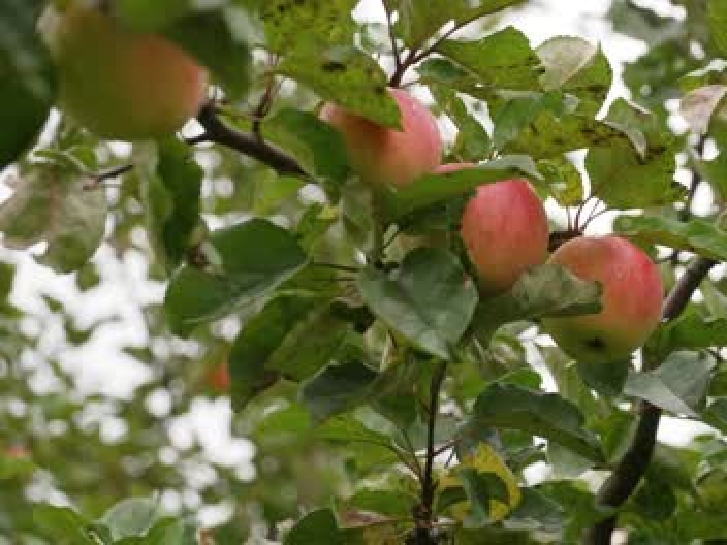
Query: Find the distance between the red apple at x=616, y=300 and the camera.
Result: It's 1.183 m away.
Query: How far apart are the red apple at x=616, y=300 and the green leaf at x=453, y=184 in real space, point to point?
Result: Somewhere around 0.159 m.
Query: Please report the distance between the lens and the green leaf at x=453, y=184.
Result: I'd say 1.063 m.
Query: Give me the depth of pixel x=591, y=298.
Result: Maybe 1.115 m.
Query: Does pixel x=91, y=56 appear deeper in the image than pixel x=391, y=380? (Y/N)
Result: N.
